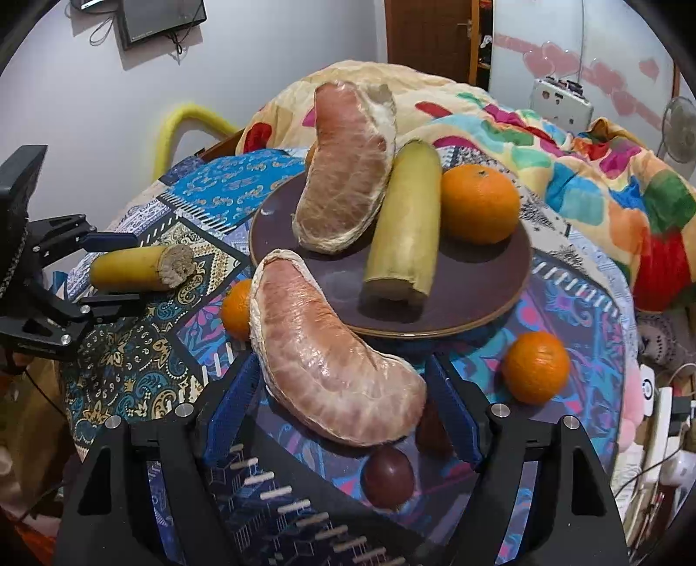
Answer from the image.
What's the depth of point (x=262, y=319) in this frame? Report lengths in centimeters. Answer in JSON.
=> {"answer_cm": 11.0}
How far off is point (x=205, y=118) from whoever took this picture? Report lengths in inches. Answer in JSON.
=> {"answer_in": 38.8}
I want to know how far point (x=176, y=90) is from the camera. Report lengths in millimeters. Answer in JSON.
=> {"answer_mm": 794}
